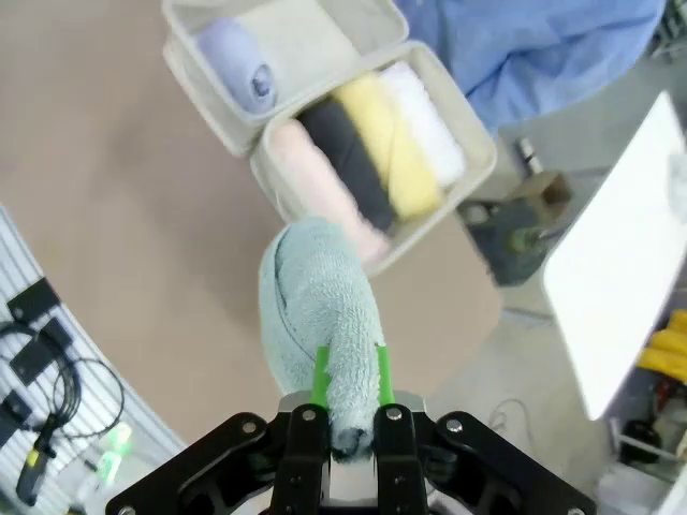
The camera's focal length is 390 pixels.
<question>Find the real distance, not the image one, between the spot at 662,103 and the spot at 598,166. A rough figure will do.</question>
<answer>118 cm</answer>
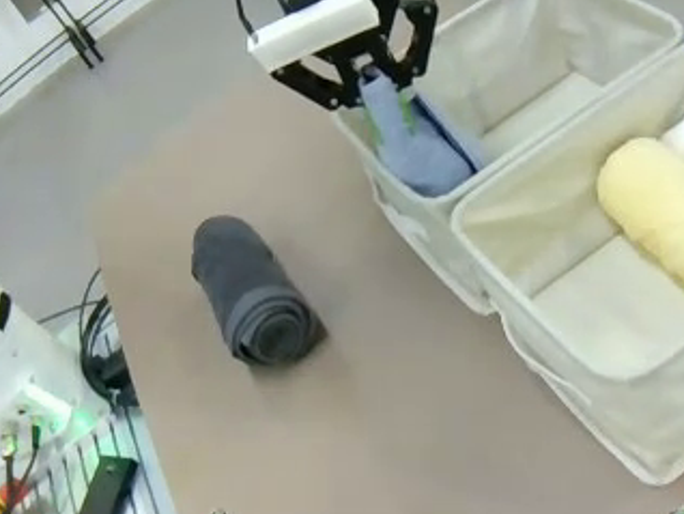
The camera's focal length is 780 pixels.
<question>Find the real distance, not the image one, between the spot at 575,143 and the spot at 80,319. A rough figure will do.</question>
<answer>88 cm</answer>
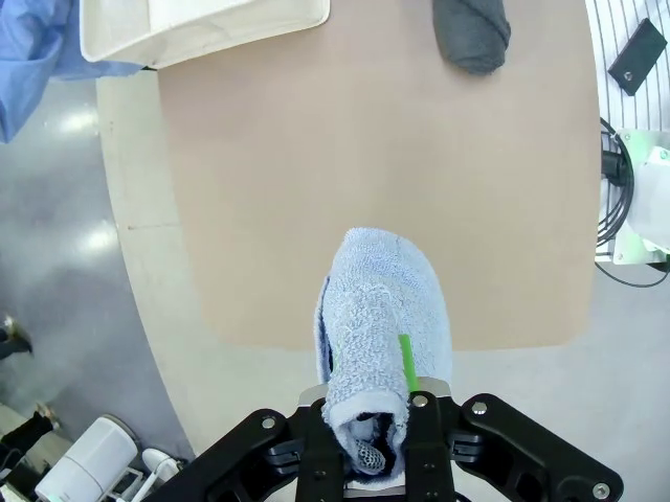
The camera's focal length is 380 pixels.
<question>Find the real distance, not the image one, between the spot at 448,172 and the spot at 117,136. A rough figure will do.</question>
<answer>161 cm</answer>
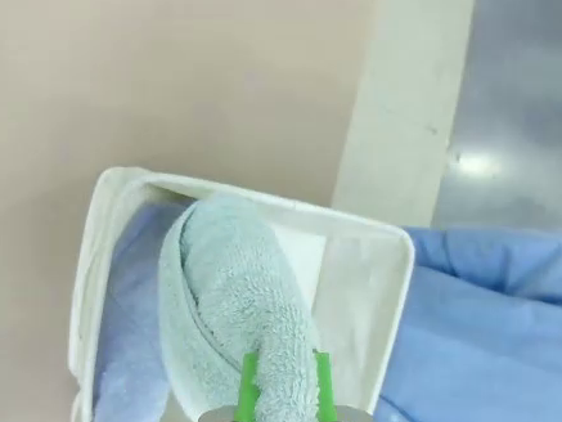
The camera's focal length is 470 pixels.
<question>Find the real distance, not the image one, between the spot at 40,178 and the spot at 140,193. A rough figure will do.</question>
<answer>15 cm</answer>
